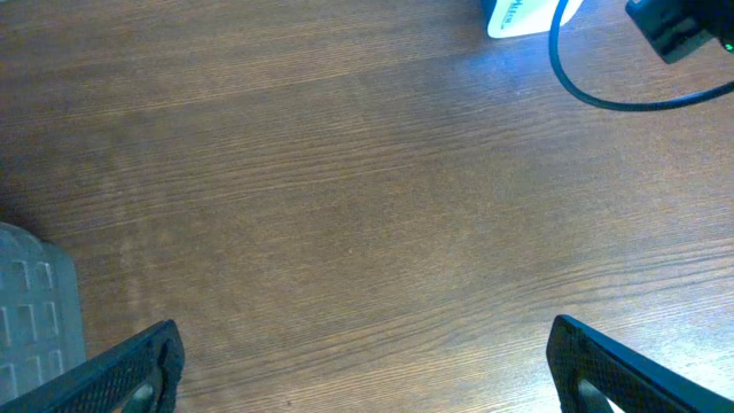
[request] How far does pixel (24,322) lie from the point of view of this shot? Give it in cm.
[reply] It's roughly 26 cm from the lens.
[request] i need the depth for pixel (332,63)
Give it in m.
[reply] Pixel (332,63) sits about 0.38 m away.
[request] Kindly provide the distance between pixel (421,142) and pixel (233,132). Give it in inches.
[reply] My estimate is 7 in.
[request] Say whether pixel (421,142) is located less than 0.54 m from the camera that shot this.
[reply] yes
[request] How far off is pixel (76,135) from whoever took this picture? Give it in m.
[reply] The camera is 0.36 m from pixel (76,135).
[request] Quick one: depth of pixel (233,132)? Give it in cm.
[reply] Approximately 36 cm.
